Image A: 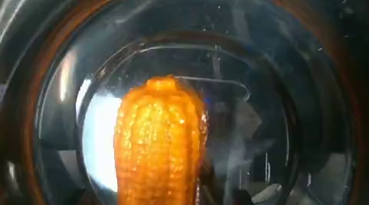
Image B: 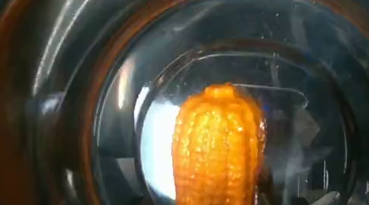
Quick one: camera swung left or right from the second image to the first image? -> right
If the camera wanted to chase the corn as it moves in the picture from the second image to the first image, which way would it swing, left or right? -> left
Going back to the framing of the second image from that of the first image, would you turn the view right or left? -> left
